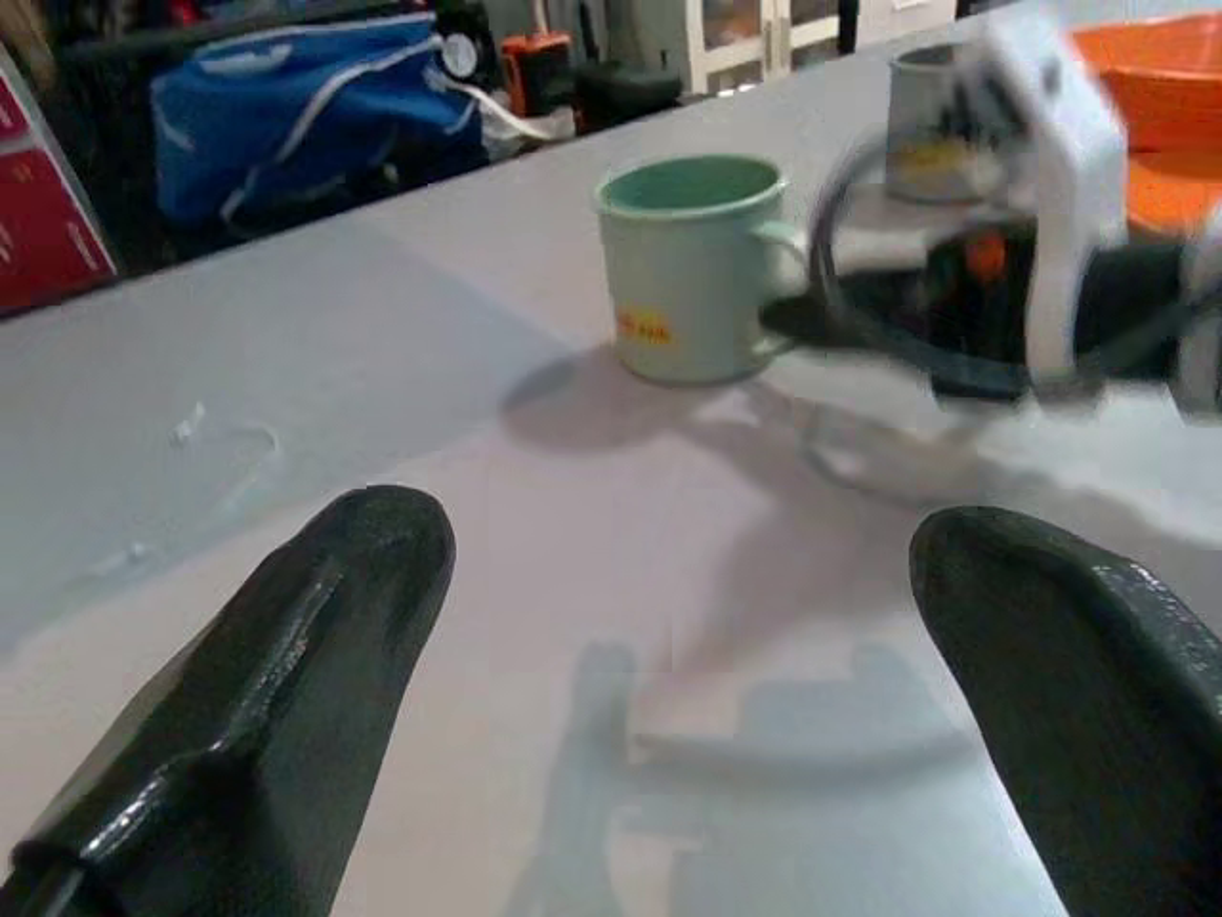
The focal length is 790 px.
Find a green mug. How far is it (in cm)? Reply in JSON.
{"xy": [694, 230], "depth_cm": 29.8}
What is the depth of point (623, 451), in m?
0.309
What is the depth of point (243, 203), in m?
0.681
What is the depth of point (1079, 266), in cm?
21.0
